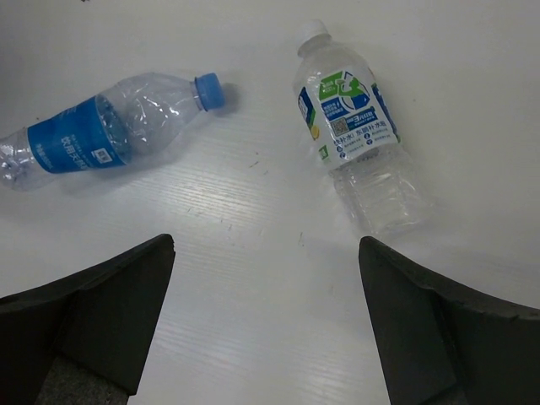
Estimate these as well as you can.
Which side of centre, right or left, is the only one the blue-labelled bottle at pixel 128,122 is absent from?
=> right
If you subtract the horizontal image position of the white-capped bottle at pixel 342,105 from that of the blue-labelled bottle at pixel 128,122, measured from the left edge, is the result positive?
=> no
